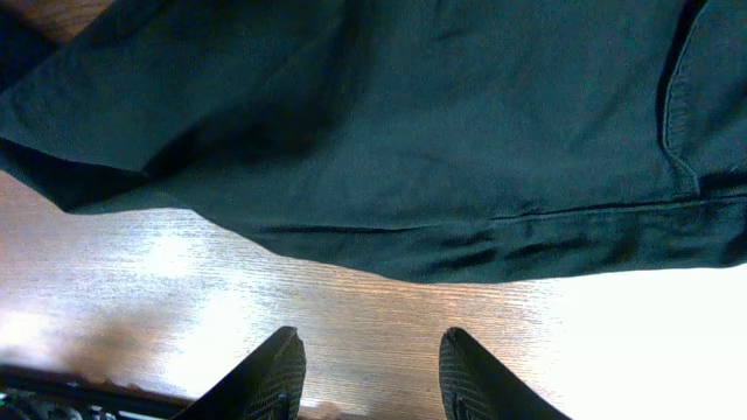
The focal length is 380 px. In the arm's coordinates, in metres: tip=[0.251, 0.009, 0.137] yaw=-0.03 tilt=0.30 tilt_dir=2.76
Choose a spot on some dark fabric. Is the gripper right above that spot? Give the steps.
Dark fabric: at (434, 140)
Going straight down, the gripper lands at: (433, 205)
Gap right in the image ≈ -0.001 m
Gap up in the image ≈ 0.035 m
Image right, in the arm's axes = (cos(yaw), sin(yaw)) = (cos(-0.03), sin(-0.03)) = (1.000, -0.030)
Image up, in the arm's axes = (-sin(yaw), cos(yaw)) = (0.030, 1.000)
Move = gap right × image right + gap up × image up = -0.001 × (1.000, -0.030) + 0.035 × (0.030, 1.000) = (0.000, 0.035) m
Goal = tip + move = (0.251, 0.009) + (0.000, 0.035) = (0.251, 0.044) m
Distance to move = √(0.000² + 0.035²) = 0.035 m
Lined up (within 0.02 m)? 0.035 ≥ 0.02, so no
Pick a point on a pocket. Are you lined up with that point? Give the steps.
Pocket: at (704, 109)
Going straight down, the gripper lands at: (433, 205)
Gap right in the image ≈ 0.119 m
Gap up in the image ≈ 0.054 m
Image right, in the arm's axes = (cos(yaw), sin(yaw)) = (cos(-0.03), sin(-0.03)) = (1.000, -0.030)
Image up, in the arm's axes = (-sin(yaw), cos(yaw)) = (0.030, 1.000)
Move = gap right × image right + gap up × image up = 0.119 × (1.000, -0.030) + 0.054 × (0.030, 1.000) = (0.121, 0.050) m
Goal = tip + move = (0.251, 0.009) + (0.121, 0.050) = (0.372, 0.059) m
Distance to move = √(0.121² + 0.050²) = 0.131 m
Lined up (within 0.02 m)? 0.131 ≥ 0.02, so no
